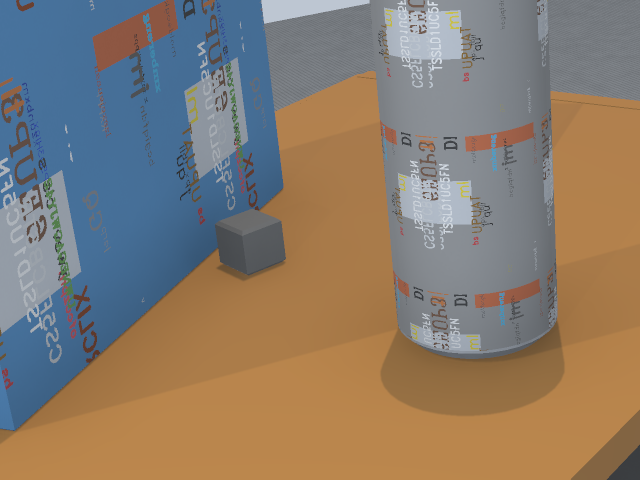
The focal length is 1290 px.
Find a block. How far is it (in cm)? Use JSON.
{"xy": [250, 241], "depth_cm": 48.4}
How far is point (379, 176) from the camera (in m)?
0.57
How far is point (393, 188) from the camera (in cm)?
40.1
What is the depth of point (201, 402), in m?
0.40
